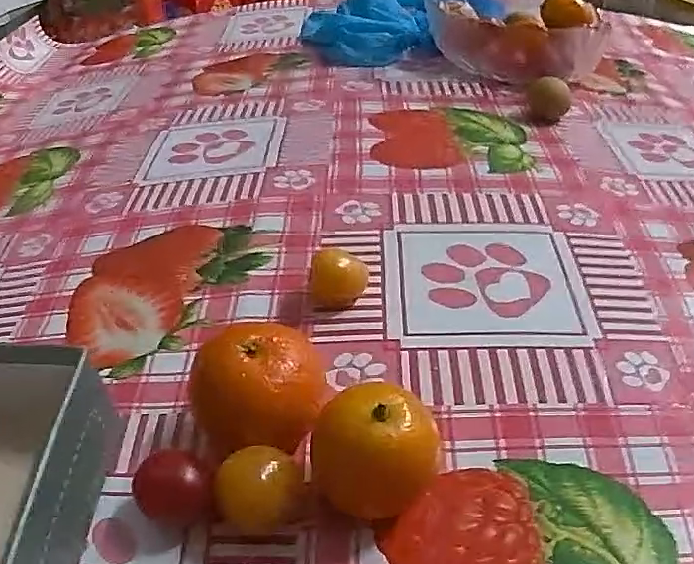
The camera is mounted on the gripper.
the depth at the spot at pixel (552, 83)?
334 millimetres
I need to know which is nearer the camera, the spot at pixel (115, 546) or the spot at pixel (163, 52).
the spot at pixel (115, 546)
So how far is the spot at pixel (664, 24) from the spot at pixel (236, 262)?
542 millimetres
